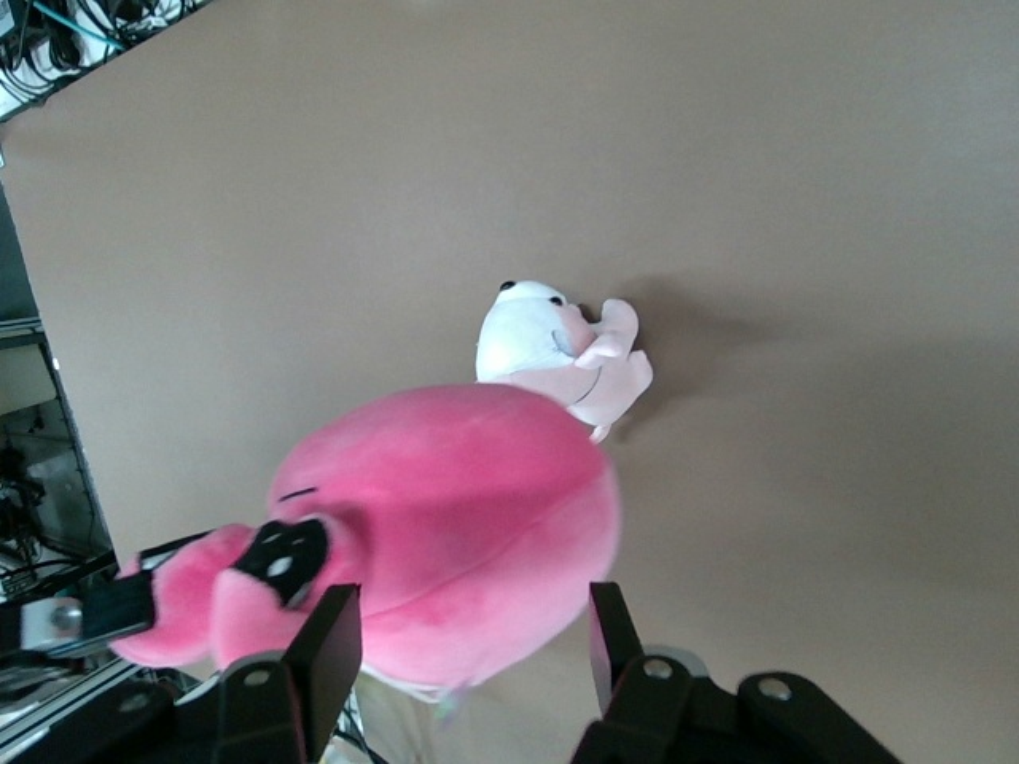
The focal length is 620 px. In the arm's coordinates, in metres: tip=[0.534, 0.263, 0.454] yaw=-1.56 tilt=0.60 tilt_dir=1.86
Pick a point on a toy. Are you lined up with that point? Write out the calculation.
Toy: at (464, 527)
Where the gripper would land if lowered straight down: (787, 329)
Gap right in the picture: about -0.040 m
Gap up in the picture: about -0.010 m
Picture right, in the arm's axes = (cos(yaw), sin(yaw)) = (cos(-1.56), sin(-1.56)) = (0.011, -1.000)
Picture up, in the arm's axes = (-sin(yaw), cos(yaw)) = (1.000, 0.011)
Move = gap right * picture right + gap up * picture up = -0.040 * (0.011, -1.000) + (-0.010) * (1.000, 0.011) = (-0.010, 0.040) m
Goal = tip + move = (0.534, 0.263) + (-0.010, 0.040) = (0.524, 0.303) m
Length of the move = sqrt((-0.010)^2 + 0.040^2) = 0.041 m
Lined up (within 0.02 m)? 0.041 >= 0.02, so no
